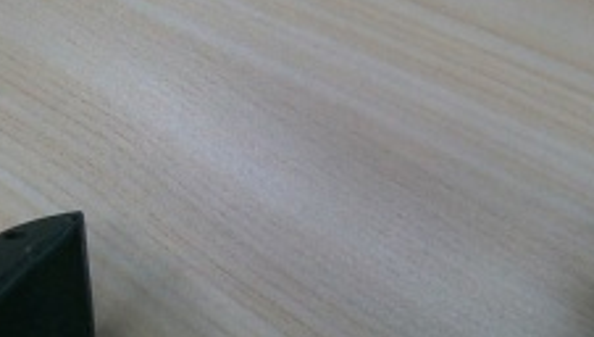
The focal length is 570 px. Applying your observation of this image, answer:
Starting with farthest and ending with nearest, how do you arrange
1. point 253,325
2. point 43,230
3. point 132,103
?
point 132,103 > point 253,325 > point 43,230

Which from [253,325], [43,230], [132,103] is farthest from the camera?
[132,103]

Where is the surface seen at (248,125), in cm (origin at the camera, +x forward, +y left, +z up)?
(11.9, 1.0, 0.9)

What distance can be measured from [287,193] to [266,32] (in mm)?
41

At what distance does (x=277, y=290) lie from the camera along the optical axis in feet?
0.334

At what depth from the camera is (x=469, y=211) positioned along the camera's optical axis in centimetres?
10.9

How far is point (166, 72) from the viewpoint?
125 mm

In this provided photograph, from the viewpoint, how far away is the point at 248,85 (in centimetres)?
12.3

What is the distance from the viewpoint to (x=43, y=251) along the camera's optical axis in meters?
0.067

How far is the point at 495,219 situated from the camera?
108 mm

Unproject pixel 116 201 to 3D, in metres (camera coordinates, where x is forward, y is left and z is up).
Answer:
(0.110, 0.035, -0.006)

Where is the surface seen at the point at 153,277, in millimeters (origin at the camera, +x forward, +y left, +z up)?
(103, 26, -20)

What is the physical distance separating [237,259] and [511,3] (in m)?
0.088

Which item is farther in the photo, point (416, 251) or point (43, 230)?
point (416, 251)

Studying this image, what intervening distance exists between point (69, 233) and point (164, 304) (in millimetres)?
34

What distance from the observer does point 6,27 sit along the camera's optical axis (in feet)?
0.433

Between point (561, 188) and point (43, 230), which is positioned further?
point (561, 188)

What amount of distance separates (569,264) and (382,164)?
0.039 meters

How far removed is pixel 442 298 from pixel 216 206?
45 millimetres

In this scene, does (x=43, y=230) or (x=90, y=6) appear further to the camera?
(x=90, y=6)

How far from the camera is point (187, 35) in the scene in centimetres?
13.0

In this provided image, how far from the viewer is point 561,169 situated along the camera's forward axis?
0.372 feet

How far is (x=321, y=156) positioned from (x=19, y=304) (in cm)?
6.6
